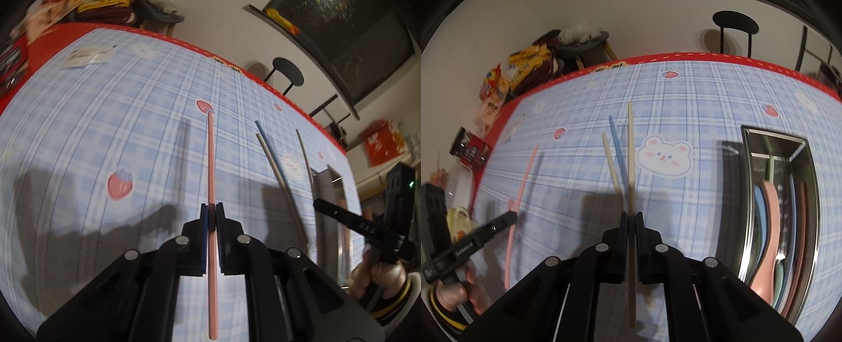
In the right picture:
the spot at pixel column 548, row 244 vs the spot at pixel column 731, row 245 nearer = the spot at pixel column 731, row 245
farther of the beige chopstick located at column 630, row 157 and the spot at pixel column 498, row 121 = the spot at pixel column 498, row 121
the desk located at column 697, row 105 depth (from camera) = 200 millimetres
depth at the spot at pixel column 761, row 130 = 117 millimetres
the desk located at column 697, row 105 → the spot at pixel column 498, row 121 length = 676 millimetres
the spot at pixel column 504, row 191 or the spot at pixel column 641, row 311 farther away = the spot at pixel column 504, row 191
